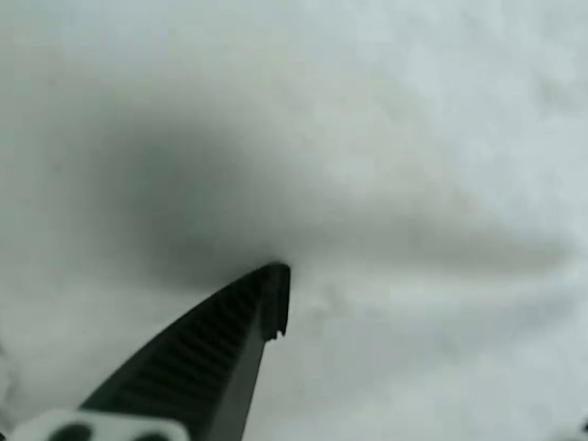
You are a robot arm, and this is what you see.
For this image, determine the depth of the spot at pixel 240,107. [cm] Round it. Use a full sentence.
The camera sees the spot at pixel 240,107 at a depth of 12cm.

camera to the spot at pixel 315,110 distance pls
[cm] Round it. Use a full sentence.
The depth of the spot at pixel 315,110 is 12cm.

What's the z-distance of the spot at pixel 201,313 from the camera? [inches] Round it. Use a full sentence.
The depth of the spot at pixel 201,313 is 4in.

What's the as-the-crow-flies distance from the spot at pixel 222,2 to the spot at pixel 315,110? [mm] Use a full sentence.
The real-world distance between the spot at pixel 222,2 and the spot at pixel 315,110 is approximately 32mm.

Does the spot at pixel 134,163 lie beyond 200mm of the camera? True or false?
False.

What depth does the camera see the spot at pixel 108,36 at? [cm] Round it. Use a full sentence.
The spot at pixel 108,36 is at a depth of 11cm.

